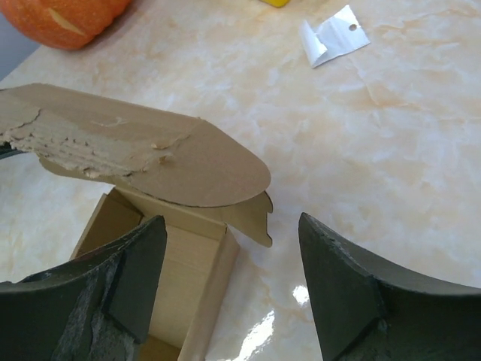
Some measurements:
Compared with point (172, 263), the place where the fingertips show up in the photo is higher.
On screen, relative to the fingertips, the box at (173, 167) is higher.
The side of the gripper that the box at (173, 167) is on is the left.
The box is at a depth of 0.13 meters.
